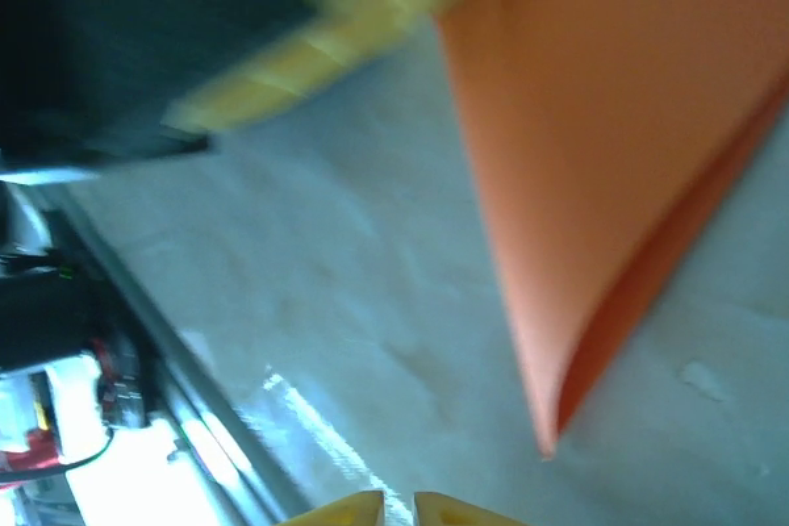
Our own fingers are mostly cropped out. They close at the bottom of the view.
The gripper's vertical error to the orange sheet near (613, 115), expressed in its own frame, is 0.067 m up.
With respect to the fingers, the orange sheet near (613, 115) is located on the right.
